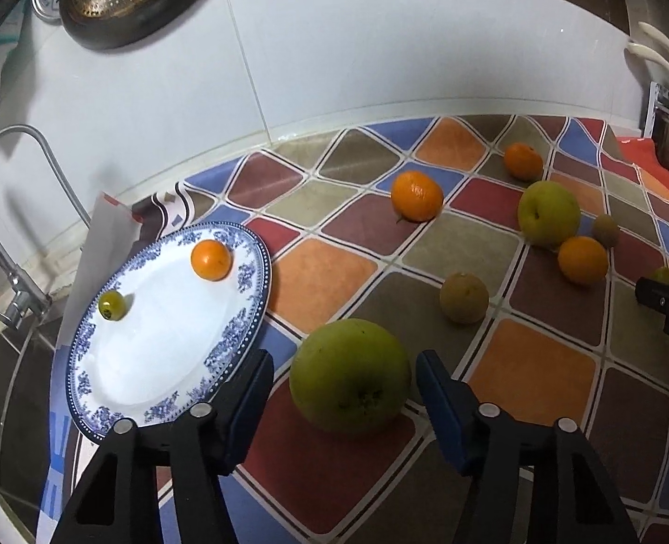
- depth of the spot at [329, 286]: 7.3 in
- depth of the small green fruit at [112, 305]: 7.8 in
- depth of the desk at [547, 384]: 4.2 in
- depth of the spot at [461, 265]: 6.9 in
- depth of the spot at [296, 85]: 10.6 in
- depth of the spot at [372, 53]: 9.8 in
